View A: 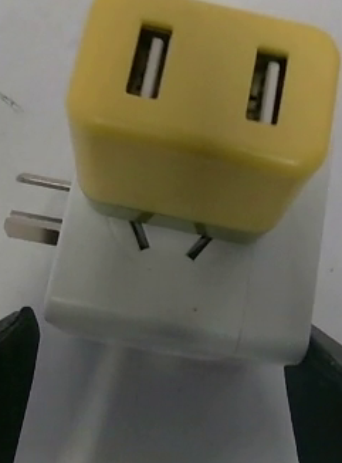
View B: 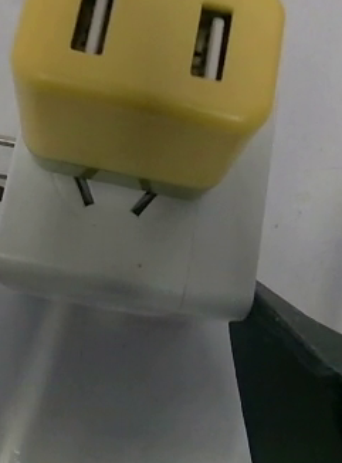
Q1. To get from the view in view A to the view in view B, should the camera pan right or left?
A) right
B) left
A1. A

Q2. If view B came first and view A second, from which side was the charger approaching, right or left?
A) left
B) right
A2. A

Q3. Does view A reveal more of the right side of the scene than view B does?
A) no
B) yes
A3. A

